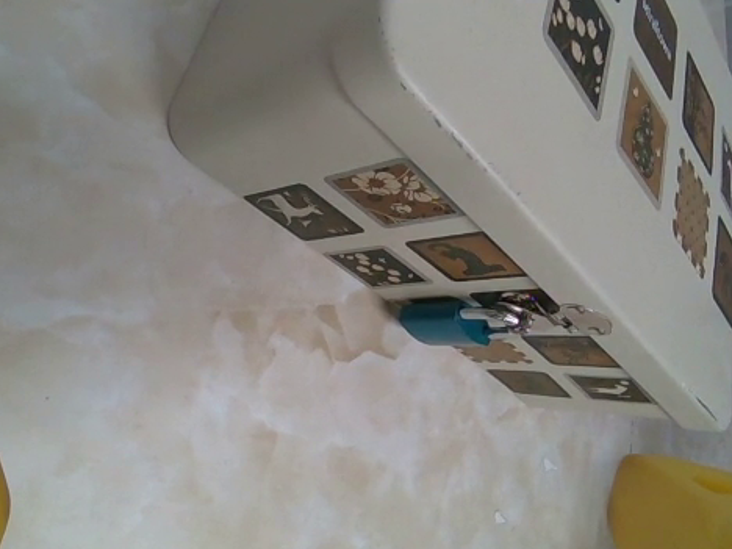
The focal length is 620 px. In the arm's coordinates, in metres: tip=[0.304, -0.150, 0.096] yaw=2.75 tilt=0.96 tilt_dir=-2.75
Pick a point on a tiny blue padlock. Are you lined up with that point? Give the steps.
Tiny blue padlock: at (446, 322)
Where the gripper would land if lowered vertically: (71, 434)
Offset right in the picture ~ 0.117 m
Offset up in the picture ~ 0.031 m
Picture right, in the arm's axes = (cos(yaw), sin(yaw)) = (cos(2.75), sin(2.75)) = (-0.924, 0.382)
Picture up, in the arm's axes = (-sin(yaw), cos(yaw)) = (-0.382, -0.924)
Move = offset right * picture right + offset up * picture up = 0.117 * (-0.924, 0.382) + 0.031 * (-0.382, -0.924) = (-0.120, 0.016) m
New position = tip + move = (0.304, -0.150) + (-0.120, 0.016) = (0.184, -0.134) m
Length of the move = sqrt((-0.120)**2 + 0.016**2) = 0.121 m
Lined up (within 0.02 m)? 0.121 >= 0.02, so no
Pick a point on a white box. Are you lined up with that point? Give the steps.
White box: at (329, 66)
Where the gripper would land if lowered vertically: (71, 434)
Offset right in the picture ~ 0.019 m
Offset up in the picture ~ 0.079 m
Picture right, in the arm's axes = (cos(yaw), sin(yaw)) = (cos(2.75), sin(2.75)) = (-0.924, 0.382)
Picture up, in the arm's axes = (-sin(yaw), cos(yaw)) = (-0.382, -0.924)
Move = offset right * picture right + offset up * picture up = 0.019 * (-0.924, 0.382) + 0.079 * (-0.382, -0.924) = (-0.048, -0.066) m
New position = tip + move = (0.304, -0.150) + (-0.048, -0.066) = (0.256, -0.216) m
Length of the move = sqrt((-0.048)**2 + (-0.066)**2) = 0.082 m
Lined up (within 0.02 m)? 0.082 >= 0.02, so no
